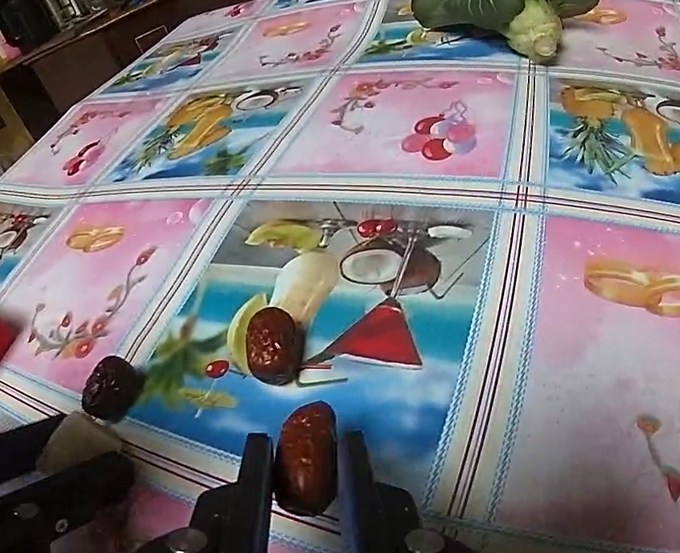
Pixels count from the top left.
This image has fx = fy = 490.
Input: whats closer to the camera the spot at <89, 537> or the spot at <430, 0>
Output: spot at <89, 537>
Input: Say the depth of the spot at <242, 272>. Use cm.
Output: 21.6
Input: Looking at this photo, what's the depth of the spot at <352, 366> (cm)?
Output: 16.8
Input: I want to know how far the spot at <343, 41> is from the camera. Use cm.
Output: 39.8
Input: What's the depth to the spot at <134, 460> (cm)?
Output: 15.9
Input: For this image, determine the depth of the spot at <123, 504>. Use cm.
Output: 14.7
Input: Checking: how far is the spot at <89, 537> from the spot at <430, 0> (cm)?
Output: 39.7
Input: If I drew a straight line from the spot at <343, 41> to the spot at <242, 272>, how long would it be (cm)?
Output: 27.8
